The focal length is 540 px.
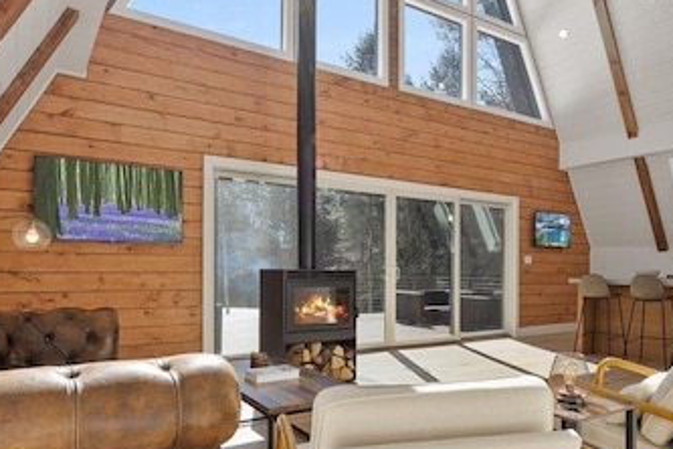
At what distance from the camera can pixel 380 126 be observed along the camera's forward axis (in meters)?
6.45

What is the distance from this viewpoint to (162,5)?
5.07m

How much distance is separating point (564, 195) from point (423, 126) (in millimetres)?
2939

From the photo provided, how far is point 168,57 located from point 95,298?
2.26m

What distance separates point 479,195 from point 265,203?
3.17 m

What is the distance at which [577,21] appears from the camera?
713 centimetres

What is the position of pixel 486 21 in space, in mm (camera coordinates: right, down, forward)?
(2020, -2712, 7554)

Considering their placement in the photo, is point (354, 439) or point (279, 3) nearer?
point (354, 439)

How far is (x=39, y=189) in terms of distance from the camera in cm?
433

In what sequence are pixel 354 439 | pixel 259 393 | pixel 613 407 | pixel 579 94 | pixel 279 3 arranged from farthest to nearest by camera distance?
pixel 579 94 → pixel 279 3 → pixel 259 393 → pixel 613 407 → pixel 354 439

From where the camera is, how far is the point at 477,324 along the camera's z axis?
722cm

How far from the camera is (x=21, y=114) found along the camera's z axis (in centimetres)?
411

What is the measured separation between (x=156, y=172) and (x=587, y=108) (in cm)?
594

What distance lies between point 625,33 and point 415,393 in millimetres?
6915

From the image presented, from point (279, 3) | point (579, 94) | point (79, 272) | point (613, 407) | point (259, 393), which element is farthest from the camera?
point (579, 94)

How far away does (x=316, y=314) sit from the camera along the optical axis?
4778 millimetres

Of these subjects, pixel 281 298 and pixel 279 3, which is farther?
pixel 279 3

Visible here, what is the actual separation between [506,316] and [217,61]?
5.02 m

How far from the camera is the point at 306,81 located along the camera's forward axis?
4996mm

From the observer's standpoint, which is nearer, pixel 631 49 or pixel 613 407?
pixel 613 407

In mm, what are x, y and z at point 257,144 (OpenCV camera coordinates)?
(-794, -780, 5494)

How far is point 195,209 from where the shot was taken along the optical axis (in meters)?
5.05

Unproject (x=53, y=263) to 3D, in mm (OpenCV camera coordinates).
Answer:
(-2306, 336, 4364)
